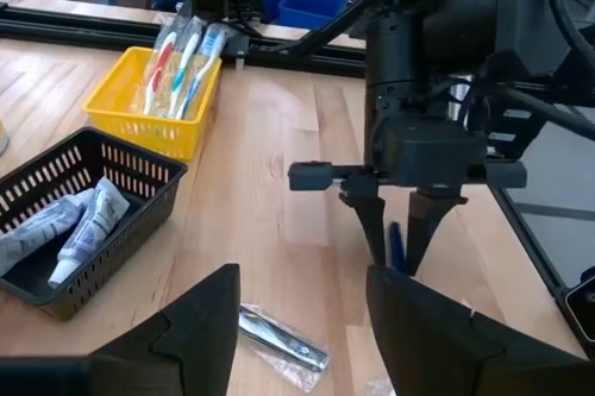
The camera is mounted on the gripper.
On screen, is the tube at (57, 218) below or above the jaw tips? The tube at (57, 218) appears above the jaw tips in the 2D image.
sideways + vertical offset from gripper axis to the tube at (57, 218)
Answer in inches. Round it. To line the gripper up with the tube at (57, 218) in its own frame, it should move 7 inches to the left and 2 inches down.
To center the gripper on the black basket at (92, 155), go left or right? Measured against the claw, the black basket at (92, 155) lies left.
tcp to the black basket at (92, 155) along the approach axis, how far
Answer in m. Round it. The remaining forward travel before the fingers are even with the black basket at (92, 155) is 0.25 meters.
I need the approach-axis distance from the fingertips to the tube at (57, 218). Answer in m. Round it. The tube at (57, 218) lies ahead of the gripper tips, along the gripper axis, by 0.19 meters.
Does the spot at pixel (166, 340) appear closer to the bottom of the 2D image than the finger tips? Yes.
